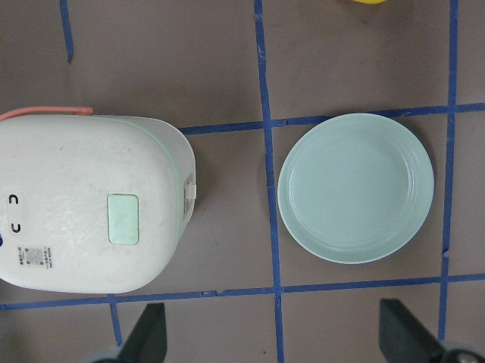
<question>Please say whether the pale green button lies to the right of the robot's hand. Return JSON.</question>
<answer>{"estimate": false}</answer>
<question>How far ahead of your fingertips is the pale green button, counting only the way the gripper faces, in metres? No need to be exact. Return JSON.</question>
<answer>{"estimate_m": 0.14}</answer>
